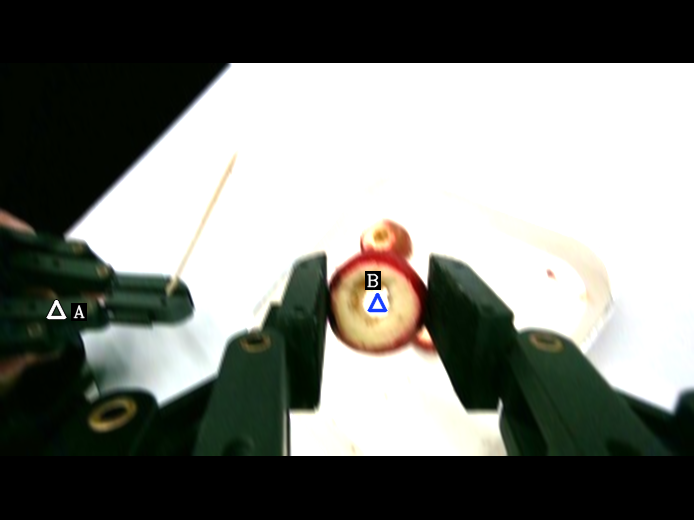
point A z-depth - 175 mm
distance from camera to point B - 202 mm
